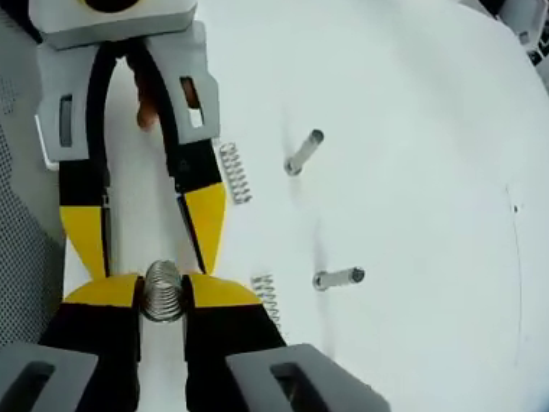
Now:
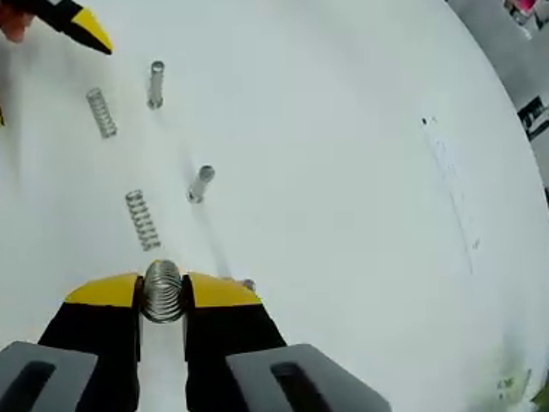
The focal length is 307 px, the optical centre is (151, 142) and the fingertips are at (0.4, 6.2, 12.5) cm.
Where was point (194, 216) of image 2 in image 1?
[318, 305]
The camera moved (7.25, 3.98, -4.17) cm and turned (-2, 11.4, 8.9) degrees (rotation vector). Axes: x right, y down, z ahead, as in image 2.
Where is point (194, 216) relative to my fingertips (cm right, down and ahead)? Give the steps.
Same point in image 1: (318, 305)
Lens distortion: too large to triangulate
Depth by eye ≈ 26.5 cm
Right of the camera = (x - centre x) × depth / focal length = (194 - 151) × 26.5 / 307 = 3.7 cm
Down from the camera = (y - centre y) × depth / focal length = (216 - 142) × 26.5 / 307 = 6.4 cm
From the fingertips = (right, down, depth) - fingertips = (3.7, 6.4, 26.5) - (0.4, 6.2, 12.5) = (3.3, 0.2, 14.0) cm
If I closed now, would that point be between the fingertips? no
